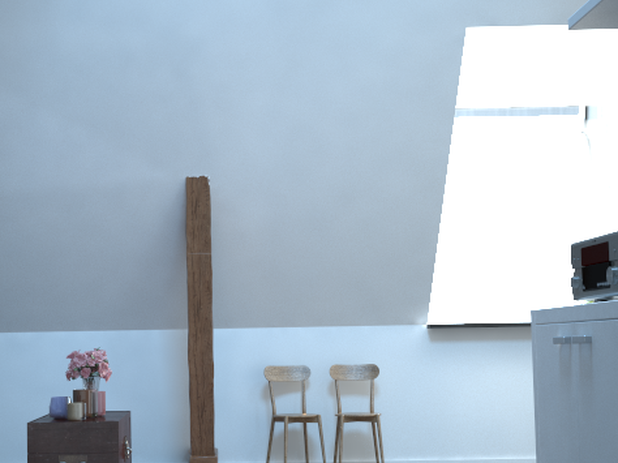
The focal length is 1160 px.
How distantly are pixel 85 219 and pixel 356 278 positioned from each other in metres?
1.81

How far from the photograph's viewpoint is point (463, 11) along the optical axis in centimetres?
661

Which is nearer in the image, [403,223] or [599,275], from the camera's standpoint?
[599,275]

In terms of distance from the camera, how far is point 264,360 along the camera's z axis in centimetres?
777

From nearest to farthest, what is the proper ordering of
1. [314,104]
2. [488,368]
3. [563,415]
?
[563,415]
[314,104]
[488,368]

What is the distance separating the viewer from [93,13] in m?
6.39

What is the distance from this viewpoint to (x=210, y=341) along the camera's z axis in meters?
7.13

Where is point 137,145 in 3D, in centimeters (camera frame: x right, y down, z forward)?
(-103, -52, 690)

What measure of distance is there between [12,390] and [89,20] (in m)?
2.65

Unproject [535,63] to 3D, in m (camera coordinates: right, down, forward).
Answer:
(1.42, -1.06, 7.59)

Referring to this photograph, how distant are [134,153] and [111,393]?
174cm

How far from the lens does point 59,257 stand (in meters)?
7.31

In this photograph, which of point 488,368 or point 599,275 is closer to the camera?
point 599,275

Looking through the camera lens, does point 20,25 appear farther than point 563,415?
Yes

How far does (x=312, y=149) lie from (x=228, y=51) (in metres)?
0.83

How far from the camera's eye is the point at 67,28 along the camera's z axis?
6.42 metres

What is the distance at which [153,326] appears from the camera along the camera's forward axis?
7704 millimetres

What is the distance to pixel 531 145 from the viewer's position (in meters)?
14.2

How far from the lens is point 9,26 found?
20.9 feet

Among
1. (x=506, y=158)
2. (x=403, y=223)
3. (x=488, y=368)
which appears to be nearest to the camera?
(x=403, y=223)

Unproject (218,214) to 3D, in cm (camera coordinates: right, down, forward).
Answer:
(-57, -11, 723)

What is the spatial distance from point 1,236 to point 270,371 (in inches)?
77.1

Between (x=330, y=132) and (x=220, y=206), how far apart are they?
83 centimetres
